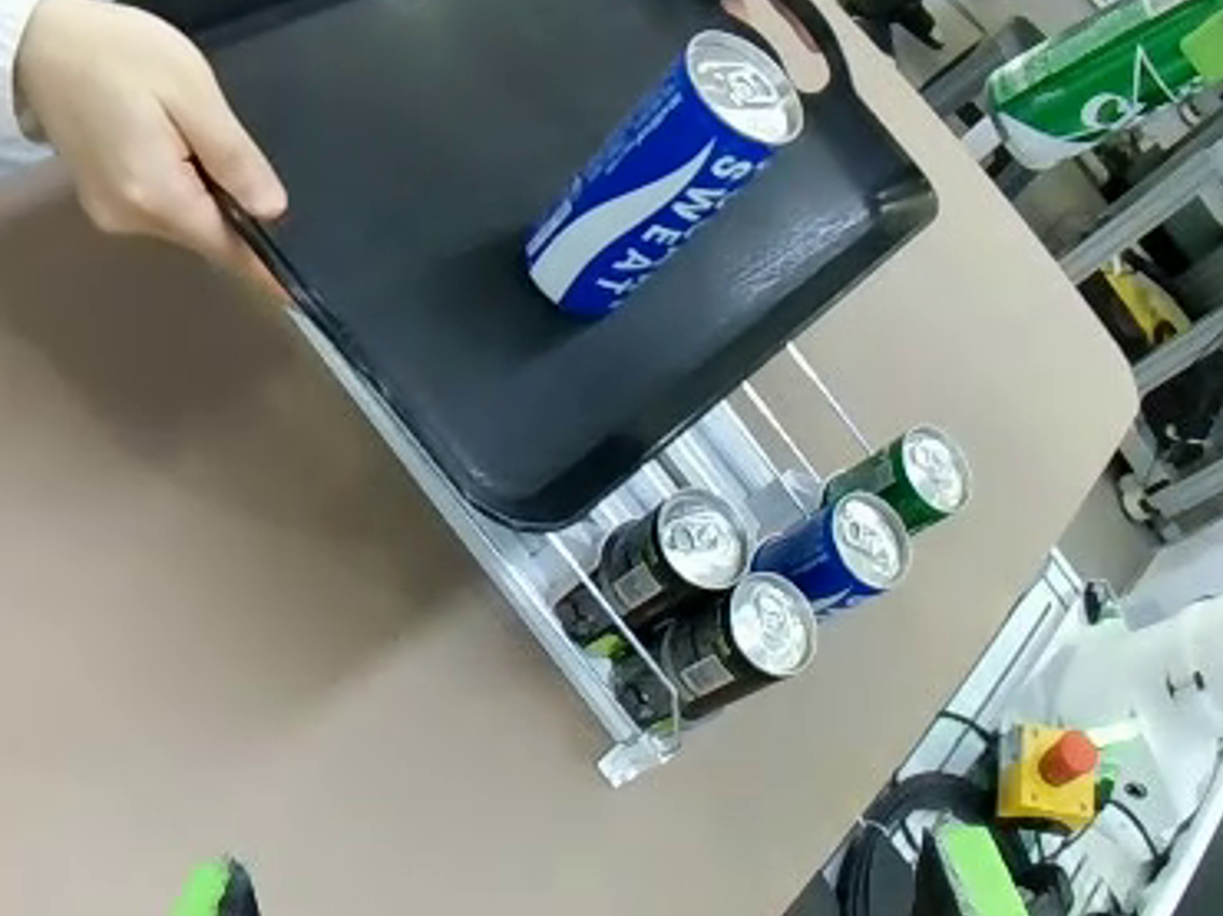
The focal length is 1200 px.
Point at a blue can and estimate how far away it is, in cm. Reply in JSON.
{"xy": [715, 120], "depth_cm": 45.3}
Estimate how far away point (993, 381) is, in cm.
90.7
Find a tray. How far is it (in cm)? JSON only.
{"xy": [428, 61], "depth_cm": 57.4}
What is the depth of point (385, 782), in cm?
58.3
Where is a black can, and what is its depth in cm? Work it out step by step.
Position in the image: (666, 560)
Endpoints: (629, 525), (673, 613)
Size in the image = sqrt((673 - 629)**2 + (613 - 525)**2) = 98 px
True size ~ 4.9 cm
Depth = focal length * true size / size in the image = 1200 * 4.9 / 98 = 60.0 cm
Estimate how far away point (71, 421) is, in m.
0.581
